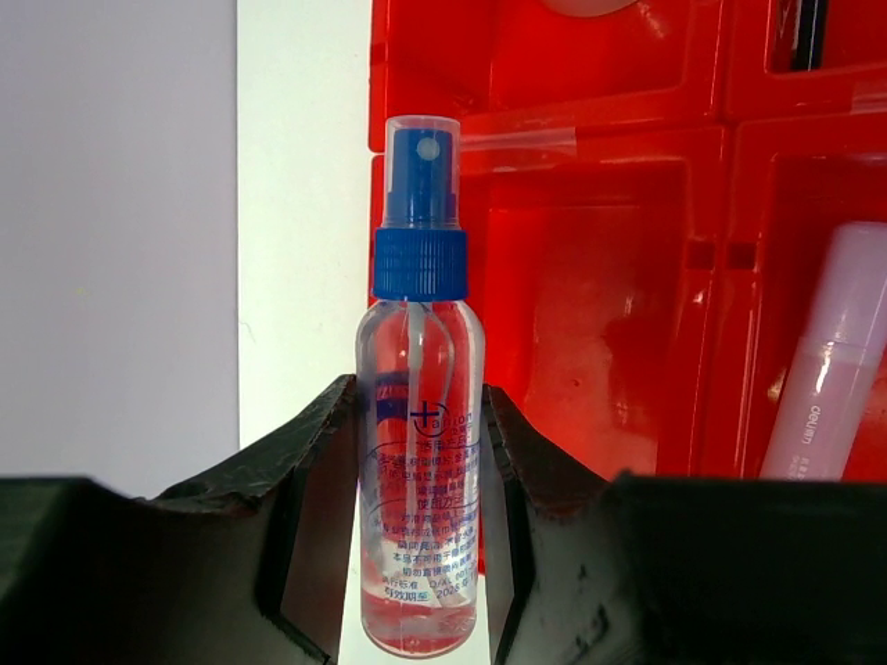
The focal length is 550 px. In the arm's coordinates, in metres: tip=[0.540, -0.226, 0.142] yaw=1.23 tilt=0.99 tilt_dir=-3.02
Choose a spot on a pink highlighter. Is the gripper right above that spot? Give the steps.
Pink highlighter: at (839, 352)
Going straight down, the gripper lands at: (576, 366)
Offset right in the image ~ 0.096 m
Offset up in the image ~ 0.011 m
Image right, in the arm's axes = (cos(yaw), sin(yaw)) = (cos(1.23), sin(1.23)) = (0.334, 0.942)
Image up, in the arm's axes = (-sin(yaw), cos(yaw)) = (-0.942, 0.334)
Move = offset right * image right + offset up * image up = 0.096 * (0.334, 0.942) + 0.011 * (-0.942, 0.334) = (0.022, 0.094) m
Goal = tip + move = (0.540, -0.226) + (0.022, 0.094) = (0.562, -0.132) m
Length of the move = sqrt(0.022**2 + 0.094**2) = 0.097 m
Lined up (within 0.02 m)? 0.097 >= 0.02, so no
